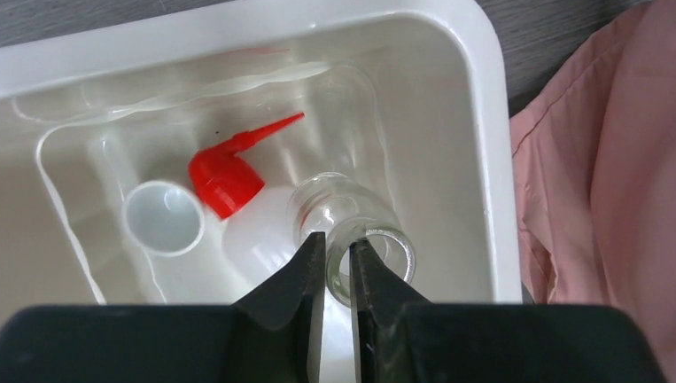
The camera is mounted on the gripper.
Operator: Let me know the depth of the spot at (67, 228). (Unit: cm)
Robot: ~20.4 cm.
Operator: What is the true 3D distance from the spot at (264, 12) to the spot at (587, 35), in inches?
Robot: ~9.9 in.
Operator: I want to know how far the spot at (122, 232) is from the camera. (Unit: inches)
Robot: ~9.7 in.
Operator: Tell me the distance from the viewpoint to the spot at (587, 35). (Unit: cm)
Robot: ~25.7 cm.
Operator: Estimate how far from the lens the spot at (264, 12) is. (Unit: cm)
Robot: ~10.4 cm.
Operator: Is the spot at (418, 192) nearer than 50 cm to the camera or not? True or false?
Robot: True.
